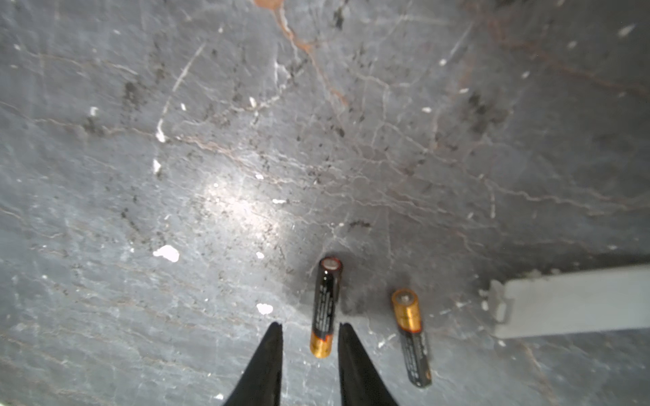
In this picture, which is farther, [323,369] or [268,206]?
[323,369]

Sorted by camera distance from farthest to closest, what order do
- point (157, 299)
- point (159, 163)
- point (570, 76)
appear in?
point (157, 299)
point (159, 163)
point (570, 76)

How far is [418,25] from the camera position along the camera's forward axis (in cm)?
6.9

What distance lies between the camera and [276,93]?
8.0 cm

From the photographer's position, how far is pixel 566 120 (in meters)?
0.072

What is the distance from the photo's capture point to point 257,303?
0.110 m

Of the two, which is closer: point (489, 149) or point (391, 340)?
point (489, 149)

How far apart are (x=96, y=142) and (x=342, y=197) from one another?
10.3 centimetres

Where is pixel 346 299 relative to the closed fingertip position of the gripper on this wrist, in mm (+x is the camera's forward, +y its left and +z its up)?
(8, -17, 10)

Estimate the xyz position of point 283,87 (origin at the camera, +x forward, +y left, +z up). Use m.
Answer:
(0.079, 0.010, 0.038)

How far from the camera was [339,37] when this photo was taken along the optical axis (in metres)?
0.073

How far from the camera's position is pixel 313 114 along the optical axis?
8.1cm

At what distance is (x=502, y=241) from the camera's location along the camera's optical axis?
0.086 m

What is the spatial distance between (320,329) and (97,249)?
11.4 cm

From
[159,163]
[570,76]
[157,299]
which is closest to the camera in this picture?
[570,76]

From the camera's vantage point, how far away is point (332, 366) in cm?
11.6

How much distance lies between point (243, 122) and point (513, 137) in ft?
0.304

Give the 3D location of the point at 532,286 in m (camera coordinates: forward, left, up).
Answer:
(0.080, -0.078, -0.027)

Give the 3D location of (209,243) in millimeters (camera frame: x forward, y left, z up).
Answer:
(102, 46, -17)

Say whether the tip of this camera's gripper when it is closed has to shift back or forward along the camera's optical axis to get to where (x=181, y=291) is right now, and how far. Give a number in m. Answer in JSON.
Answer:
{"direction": "forward", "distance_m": 0.019}

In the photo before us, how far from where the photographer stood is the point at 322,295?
9.4 cm

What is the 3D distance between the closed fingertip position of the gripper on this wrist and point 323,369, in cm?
3.9

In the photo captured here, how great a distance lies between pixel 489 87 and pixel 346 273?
3.15 inches

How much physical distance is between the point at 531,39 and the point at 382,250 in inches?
3.05

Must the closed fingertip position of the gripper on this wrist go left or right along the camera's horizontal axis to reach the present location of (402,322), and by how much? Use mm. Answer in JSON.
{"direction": "right", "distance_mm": 39}

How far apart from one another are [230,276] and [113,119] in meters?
0.077
